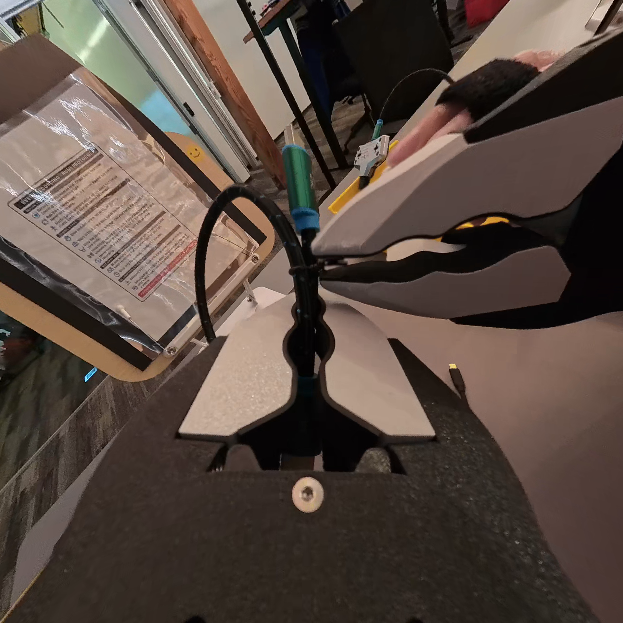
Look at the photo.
> Who's farther from the camera here, the point at (x=310, y=163) or the point at (x=327, y=37)? Tell me briefly.
The point at (x=327, y=37) is more distant.
> Pick the nearer of the point at (x=130, y=65) and the point at (x=360, y=148). Tell me briefly.
The point at (x=360, y=148) is closer to the camera.
> Depth of the point at (x=499, y=150) from the viewer (cm)? Round it. Tell me briefly.
7 cm.
